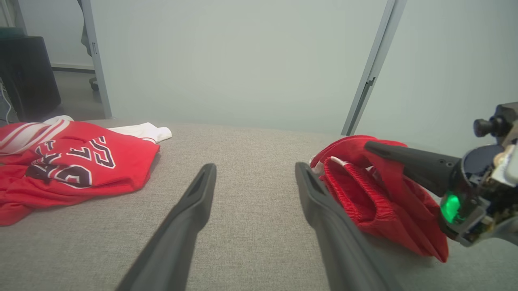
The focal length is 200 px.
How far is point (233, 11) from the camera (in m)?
0.623
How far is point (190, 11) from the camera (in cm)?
61.2
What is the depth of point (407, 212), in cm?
20.4
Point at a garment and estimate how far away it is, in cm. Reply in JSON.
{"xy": [73, 162], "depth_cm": 22.8}
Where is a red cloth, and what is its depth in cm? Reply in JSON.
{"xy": [393, 210], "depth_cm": 19.8}
